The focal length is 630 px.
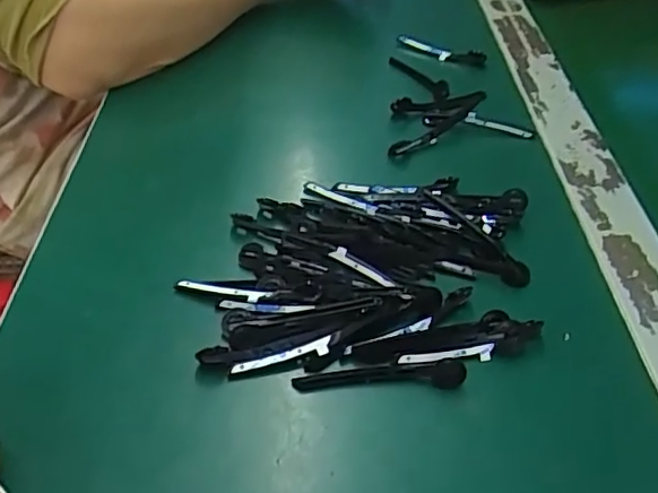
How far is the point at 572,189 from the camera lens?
1.237ft

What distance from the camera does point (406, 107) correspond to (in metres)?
0.43

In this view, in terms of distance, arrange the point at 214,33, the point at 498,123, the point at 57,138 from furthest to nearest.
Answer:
the point at 57,138 → the point at 214,33 → the point at 498,123

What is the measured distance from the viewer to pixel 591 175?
1.276ft

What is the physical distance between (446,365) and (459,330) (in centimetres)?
2.1

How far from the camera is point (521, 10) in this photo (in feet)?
1.83

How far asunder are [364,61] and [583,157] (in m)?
0.18

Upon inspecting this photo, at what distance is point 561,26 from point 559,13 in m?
0.01

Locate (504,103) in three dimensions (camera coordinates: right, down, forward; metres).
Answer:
(0.121, -0.098, 0.436)

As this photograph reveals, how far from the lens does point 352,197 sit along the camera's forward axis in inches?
14.19

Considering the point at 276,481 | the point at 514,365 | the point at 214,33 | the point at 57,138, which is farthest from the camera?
the point at 57,138

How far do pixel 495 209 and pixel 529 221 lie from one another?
0.02m

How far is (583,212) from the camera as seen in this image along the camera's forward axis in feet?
1.19

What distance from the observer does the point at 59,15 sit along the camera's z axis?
0.40 metres

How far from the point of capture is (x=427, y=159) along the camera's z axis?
398mm

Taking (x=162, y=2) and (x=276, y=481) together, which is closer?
(x=276, y=481)

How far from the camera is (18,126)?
0.65m

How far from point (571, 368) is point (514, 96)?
22.9cm

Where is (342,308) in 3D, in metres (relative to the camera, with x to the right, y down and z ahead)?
(0.006, 0.029, 0.295)

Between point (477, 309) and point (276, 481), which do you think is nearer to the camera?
point (276, 481)

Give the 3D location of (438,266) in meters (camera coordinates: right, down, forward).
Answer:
(0.055, 0.010, 0.321)

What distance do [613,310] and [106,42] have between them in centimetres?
35.2

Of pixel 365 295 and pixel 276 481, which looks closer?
pixel 276 481
